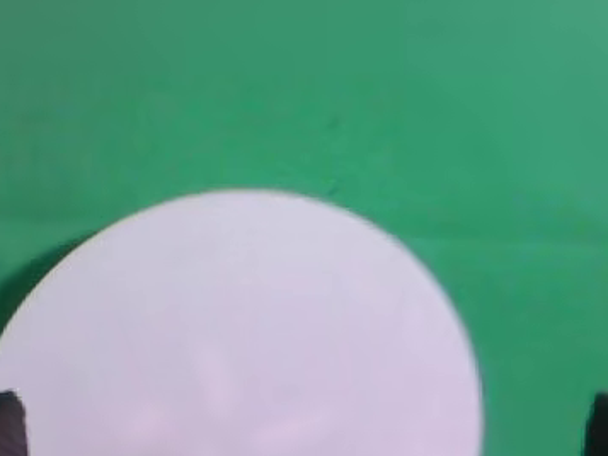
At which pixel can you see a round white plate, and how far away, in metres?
(235, 419), 0.197 metres

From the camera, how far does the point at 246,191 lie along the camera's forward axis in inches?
7.49

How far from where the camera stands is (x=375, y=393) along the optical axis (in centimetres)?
19.9

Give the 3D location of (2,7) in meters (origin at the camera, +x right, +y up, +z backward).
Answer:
(-0.070, 0.052, -0.197)

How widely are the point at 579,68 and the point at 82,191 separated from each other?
4.75 inches

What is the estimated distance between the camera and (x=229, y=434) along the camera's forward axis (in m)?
0.197

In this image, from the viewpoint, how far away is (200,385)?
196 mm

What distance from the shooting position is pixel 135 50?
19.8cm

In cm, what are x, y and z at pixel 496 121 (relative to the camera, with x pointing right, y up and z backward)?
(4.5, 2.5, -19.9)

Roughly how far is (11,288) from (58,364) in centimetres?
2.4

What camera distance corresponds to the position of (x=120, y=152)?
19.9 cm

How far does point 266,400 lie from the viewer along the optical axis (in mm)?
197

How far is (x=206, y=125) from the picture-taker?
0.199 meters

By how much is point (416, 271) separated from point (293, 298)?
29 mm

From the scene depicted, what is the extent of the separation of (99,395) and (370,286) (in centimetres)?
6.8
